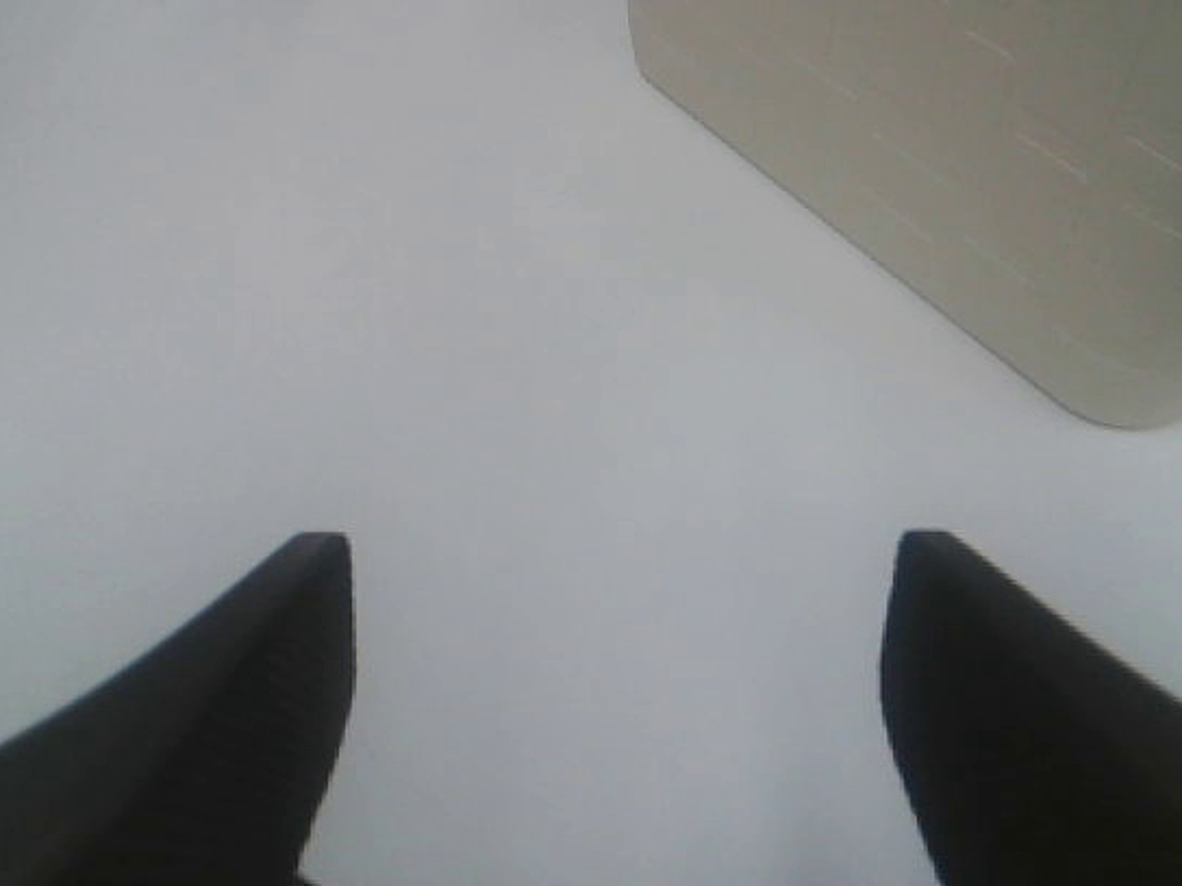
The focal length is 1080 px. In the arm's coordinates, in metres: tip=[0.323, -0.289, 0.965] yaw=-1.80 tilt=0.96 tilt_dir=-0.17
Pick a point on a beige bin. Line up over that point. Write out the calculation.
Beige bin: at (965, 129)
Spot straight below the gripper: below the picture
Offset right in the picture ≈ 0.110 m
Offset up in the picture ≈ 0.218 m
Picture right, in the arm's axes = (cos(yaw), sin(yaw)) = (cos(-1.80), sin(-1.80)) = (-0.227, -0.974)
Picture up, in the arm's axes = (-sin(yaw), cos(yaw)) = (0.974, -0.227)
Move = offset right × picture right + offset up × picture up = 0.110 × (-0.227, -0.974) + 0.218 × (0.974, -0.227) = (0.187, -0.157) m
Target = tip + move = (0.323, -0.289) + (0.187, -0.157) = (0.510, -0.446) m
Length of the move = √(0.187² + (-0.157)²) = 0.244 m
Lined up already (within 0.02 m)? 0.244 ≥ 0.02, so no
